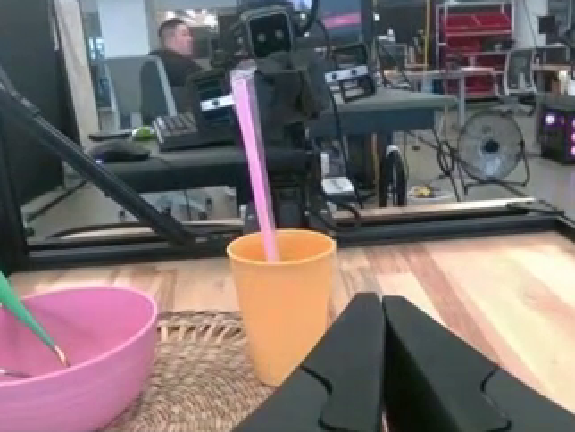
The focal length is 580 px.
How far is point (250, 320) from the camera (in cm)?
43.2
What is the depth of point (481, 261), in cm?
68.9
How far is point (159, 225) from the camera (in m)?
0.742
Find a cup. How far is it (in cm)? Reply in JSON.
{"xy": [286, 286], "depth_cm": 41.1}
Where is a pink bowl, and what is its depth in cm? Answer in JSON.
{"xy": [58, 404], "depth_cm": 33.9}
